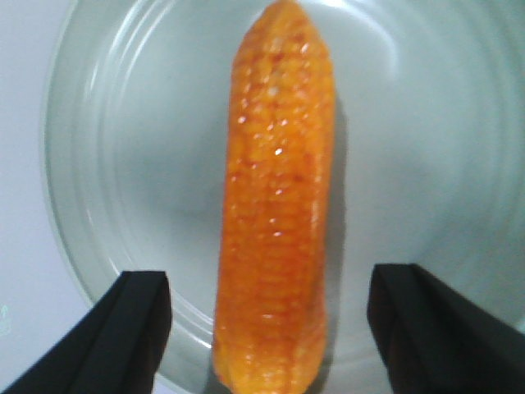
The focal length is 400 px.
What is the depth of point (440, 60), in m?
0.148
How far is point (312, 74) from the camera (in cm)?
13.1
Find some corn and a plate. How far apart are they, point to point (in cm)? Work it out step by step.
Corn: pixel (275, 205), depth ≈ 13.2 cm
Plate: pixel (123, 148), depth ≈ 19.0 cm
Gap in the image plane ≈ 7.3 cm
Depth gap = 19.0 - 13.2 = 5.8 cm
Total distance = √(gap in the image plane² + depth gap²) = √(7.3² + 5.8²) = 9.3 cm
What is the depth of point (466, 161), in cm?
14.7
